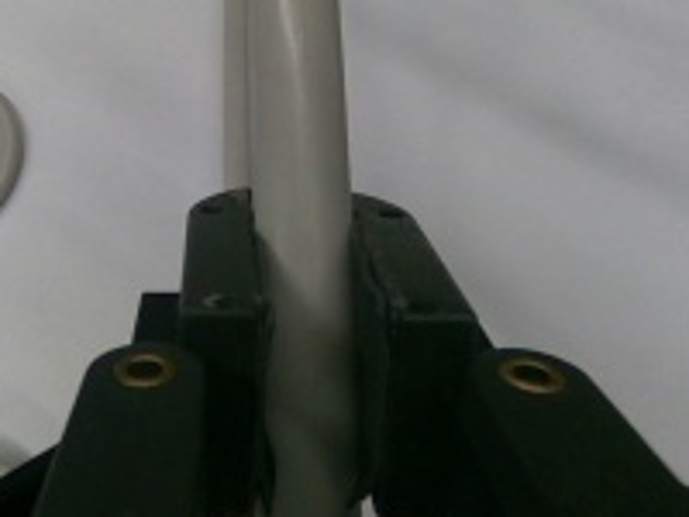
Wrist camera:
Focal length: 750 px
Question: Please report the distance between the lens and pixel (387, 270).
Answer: 0.083 m

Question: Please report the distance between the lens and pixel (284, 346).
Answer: 0.091 m

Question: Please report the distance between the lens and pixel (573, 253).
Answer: 0.201 m

